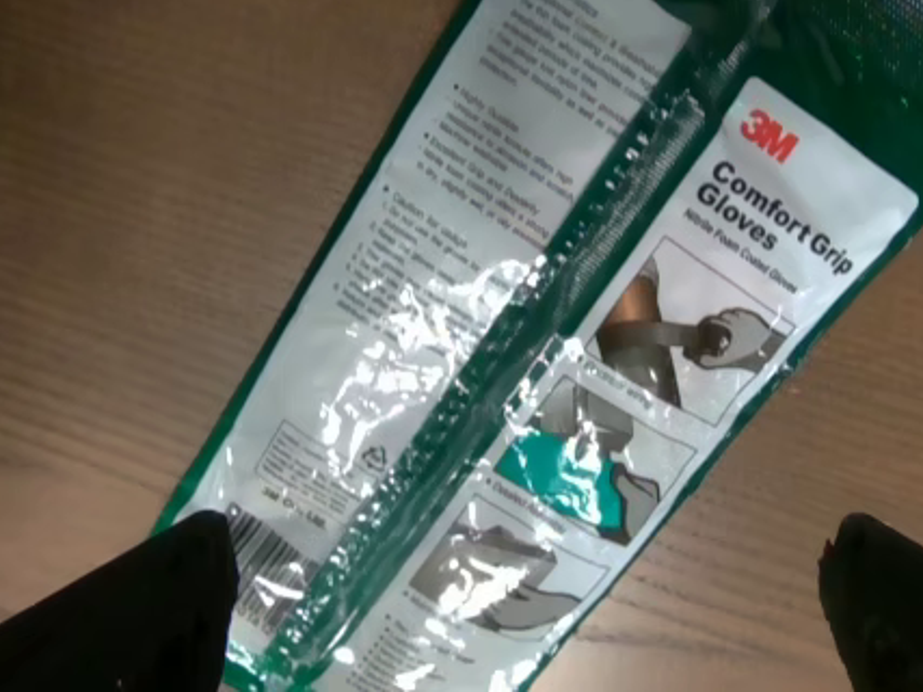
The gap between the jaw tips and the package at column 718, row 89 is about thirteen centimetres.
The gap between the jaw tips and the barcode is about sixteen centimetres.
